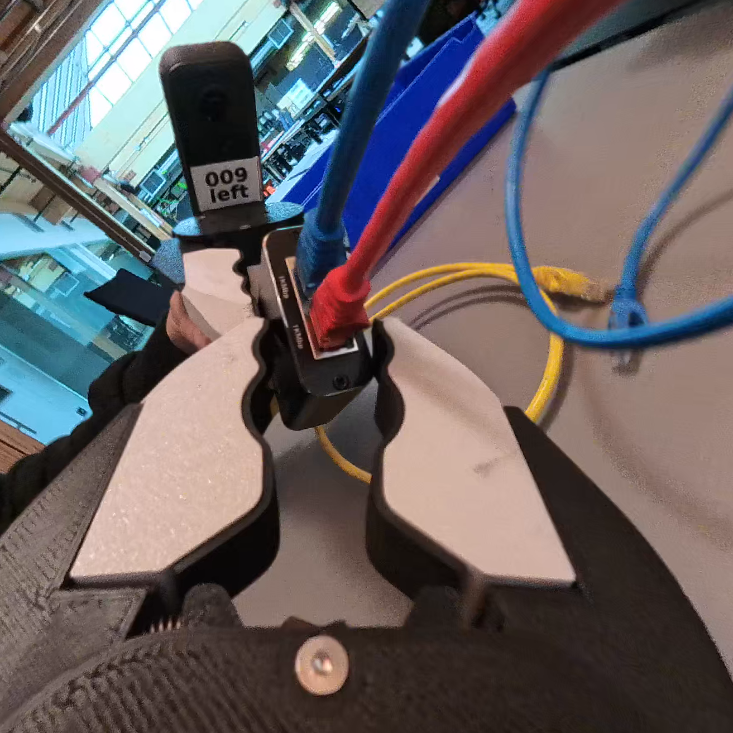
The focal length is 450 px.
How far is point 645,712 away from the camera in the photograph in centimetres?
5.5

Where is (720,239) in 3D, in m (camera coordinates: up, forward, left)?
(0.058, 0.218, -0.154)

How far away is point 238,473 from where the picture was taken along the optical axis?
76 mm

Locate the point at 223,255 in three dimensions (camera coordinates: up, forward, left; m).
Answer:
(0.053, 0.205, 0.071)

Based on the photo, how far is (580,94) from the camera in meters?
0.414

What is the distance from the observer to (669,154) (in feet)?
0.918

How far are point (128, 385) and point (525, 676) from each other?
35.0 centimetres

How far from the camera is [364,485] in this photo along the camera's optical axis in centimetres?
27.7

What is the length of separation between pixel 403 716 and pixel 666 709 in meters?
0.030

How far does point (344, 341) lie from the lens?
0.119 metres

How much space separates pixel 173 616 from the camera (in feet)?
0.212

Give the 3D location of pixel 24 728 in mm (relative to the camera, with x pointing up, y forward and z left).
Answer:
(-36, 43, 35)

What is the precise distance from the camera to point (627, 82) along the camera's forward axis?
36.7 centimetres

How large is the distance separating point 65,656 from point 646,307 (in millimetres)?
242

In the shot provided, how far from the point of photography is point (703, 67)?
12.23 inches
